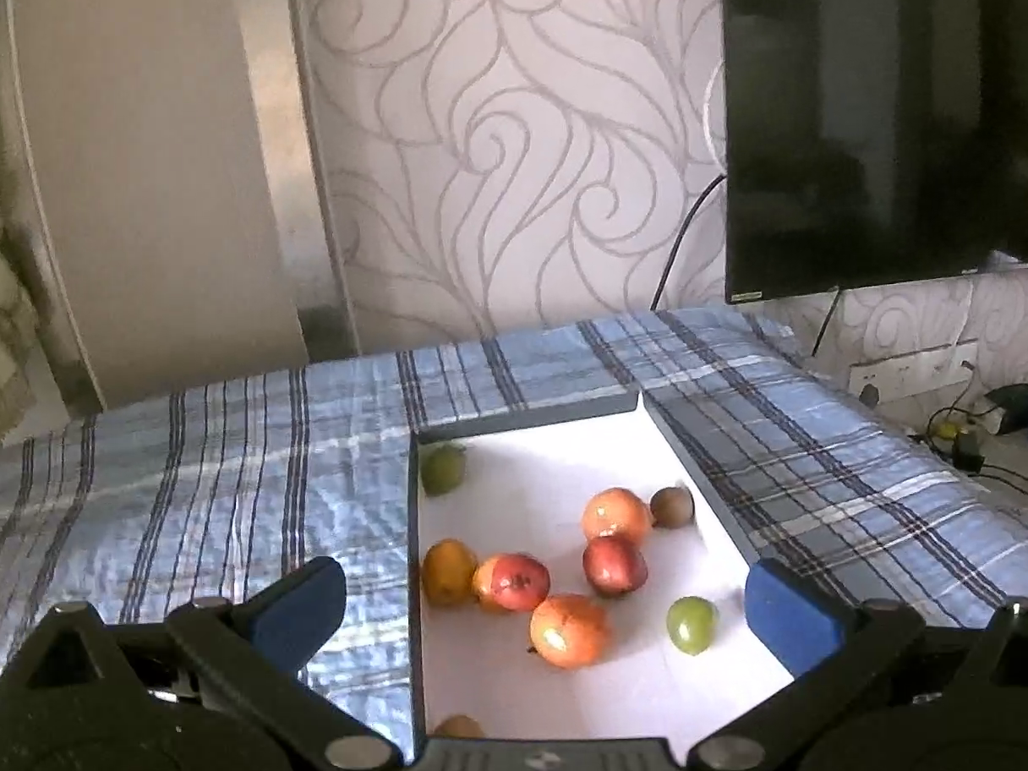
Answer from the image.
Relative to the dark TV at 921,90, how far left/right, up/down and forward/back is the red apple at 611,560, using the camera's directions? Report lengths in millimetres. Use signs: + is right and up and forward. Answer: (-472, -515, -339)
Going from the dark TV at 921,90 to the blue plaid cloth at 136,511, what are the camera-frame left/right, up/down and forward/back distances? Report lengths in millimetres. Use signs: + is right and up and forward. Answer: (-848, -520, -213)
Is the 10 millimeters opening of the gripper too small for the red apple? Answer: Yes.
